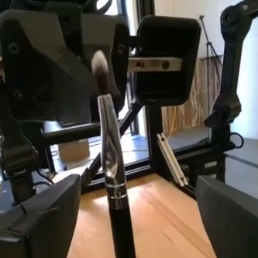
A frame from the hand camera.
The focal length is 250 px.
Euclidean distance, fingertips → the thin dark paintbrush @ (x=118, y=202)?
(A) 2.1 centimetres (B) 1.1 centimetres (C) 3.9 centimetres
(A) 2.1 centimetres
